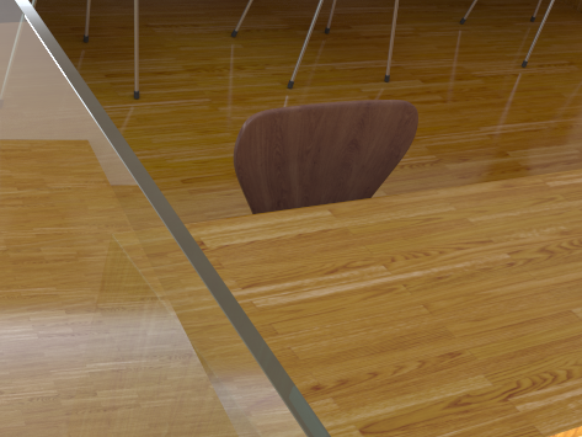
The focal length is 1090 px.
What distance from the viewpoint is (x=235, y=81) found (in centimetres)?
345

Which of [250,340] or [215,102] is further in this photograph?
[215,102]

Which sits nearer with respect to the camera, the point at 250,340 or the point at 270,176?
the point at 250,340

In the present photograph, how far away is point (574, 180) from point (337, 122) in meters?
0.49

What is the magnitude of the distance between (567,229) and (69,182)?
0.87 metres

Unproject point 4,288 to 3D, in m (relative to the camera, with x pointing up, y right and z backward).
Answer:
(-0.12, -0.49, -1.84)

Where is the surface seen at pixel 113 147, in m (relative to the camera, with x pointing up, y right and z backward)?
(0.09, -0.23, -1.41)

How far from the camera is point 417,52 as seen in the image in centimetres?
405

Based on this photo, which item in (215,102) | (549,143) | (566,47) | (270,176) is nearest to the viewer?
(270,176)

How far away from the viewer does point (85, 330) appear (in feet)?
5.03

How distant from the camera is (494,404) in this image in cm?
146

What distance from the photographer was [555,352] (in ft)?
5.22

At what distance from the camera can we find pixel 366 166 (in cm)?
197

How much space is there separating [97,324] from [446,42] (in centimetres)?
295

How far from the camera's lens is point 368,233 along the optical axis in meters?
1.72

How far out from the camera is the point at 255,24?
12.7 feet

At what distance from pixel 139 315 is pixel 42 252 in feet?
1.17

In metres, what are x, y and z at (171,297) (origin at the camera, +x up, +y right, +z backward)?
(-0.09, -0.14, -1.29)

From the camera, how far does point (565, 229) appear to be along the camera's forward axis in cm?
191

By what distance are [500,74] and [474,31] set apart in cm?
38

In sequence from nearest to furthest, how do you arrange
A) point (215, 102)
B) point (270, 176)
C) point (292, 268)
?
point (292, 268), point (270, 176), point (215, 102)

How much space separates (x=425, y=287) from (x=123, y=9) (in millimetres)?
2336
